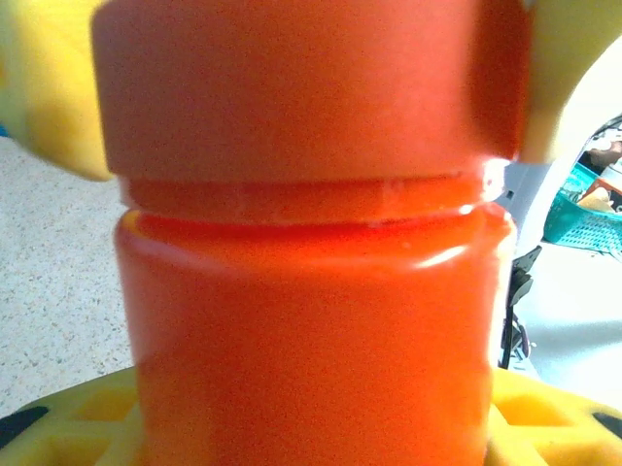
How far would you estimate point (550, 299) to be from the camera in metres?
0.61

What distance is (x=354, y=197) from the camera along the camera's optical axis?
0.151ft

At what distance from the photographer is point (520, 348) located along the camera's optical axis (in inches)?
19.22

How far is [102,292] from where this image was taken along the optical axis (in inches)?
15.56

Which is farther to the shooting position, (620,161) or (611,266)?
(620,161)

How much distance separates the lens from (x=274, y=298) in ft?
0.15

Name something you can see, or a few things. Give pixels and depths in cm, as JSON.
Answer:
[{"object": "teal basket", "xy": [583, 206], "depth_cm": 75.4}, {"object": "bottle", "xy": [311, 321], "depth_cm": 4.5}]

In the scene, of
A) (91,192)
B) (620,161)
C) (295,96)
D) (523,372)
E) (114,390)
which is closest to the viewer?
(295,96)

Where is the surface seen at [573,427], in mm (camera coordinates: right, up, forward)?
(41, -31, 59)

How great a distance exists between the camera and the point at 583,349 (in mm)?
521

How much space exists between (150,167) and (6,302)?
0.42 m

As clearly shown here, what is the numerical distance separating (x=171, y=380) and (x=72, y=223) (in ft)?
1.66

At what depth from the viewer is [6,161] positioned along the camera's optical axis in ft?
1.79

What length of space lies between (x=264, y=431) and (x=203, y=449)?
0.01 metres

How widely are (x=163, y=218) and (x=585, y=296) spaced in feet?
2.58

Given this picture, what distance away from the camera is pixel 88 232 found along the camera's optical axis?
0.47 metres

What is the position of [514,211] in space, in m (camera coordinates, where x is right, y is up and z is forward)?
(0.193, 0.020, 0.357)

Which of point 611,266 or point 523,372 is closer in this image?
point 523,372
